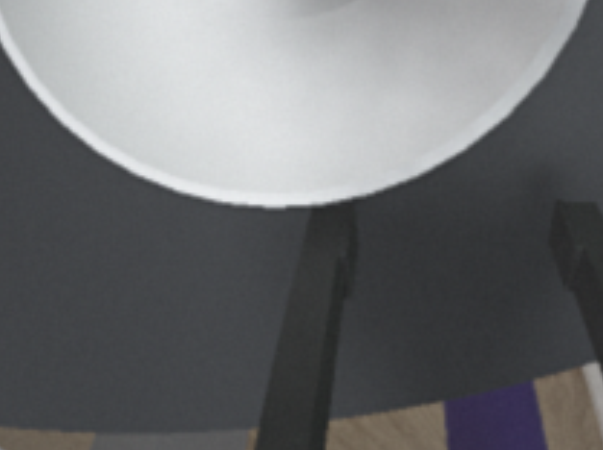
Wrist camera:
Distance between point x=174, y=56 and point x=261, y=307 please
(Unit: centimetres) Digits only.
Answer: 10.2
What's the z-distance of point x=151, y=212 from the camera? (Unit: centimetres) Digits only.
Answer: 15.6
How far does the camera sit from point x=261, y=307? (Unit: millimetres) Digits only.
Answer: 179
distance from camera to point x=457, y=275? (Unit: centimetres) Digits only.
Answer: 15.5
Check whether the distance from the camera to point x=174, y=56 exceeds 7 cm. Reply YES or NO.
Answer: YES
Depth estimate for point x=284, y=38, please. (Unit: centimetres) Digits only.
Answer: 10.5
